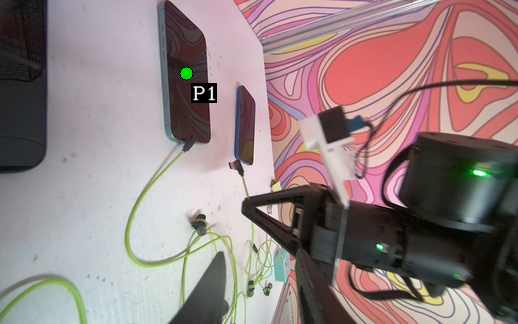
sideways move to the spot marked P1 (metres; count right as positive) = -0.090
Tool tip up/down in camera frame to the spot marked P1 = up
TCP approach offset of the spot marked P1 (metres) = 0.179
